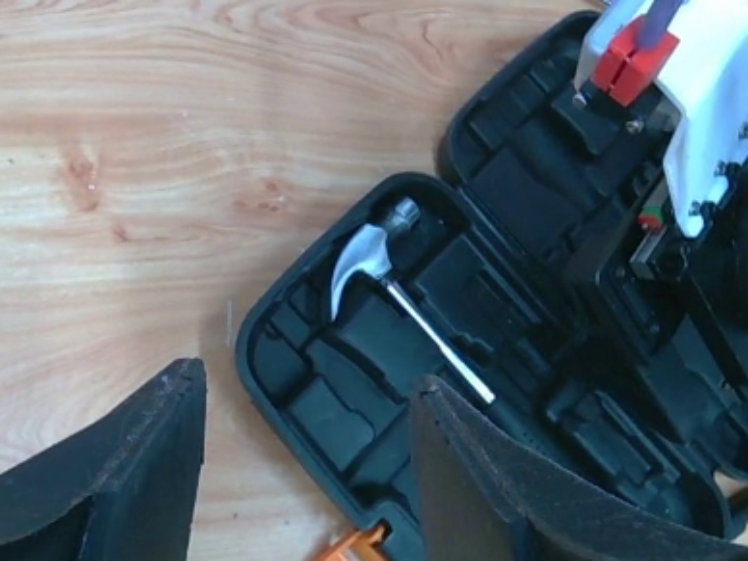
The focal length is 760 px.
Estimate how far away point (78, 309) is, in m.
0.345
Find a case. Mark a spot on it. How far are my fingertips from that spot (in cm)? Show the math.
Where the fingertips would meet: pixel (304, 386), depth ≈ 14.9 cm
Case: pixel (706, 392), depth ≈ 29.8 cm
Forward = object depth − fingertip depth = 29.8 − 14.9 = 14.9 cm
Right of the fingertips ≈ 15.9 cm
Down from the fingertips ≈ 2.1 cm
Straight-line distance = √(forward² + right² + down²) = √(14.9² + 15.9² + 2.1²) = 21.9 cm
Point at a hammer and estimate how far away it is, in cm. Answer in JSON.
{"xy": [363, 255], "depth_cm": 35.8}
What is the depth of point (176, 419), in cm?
11.8
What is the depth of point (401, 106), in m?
0.408
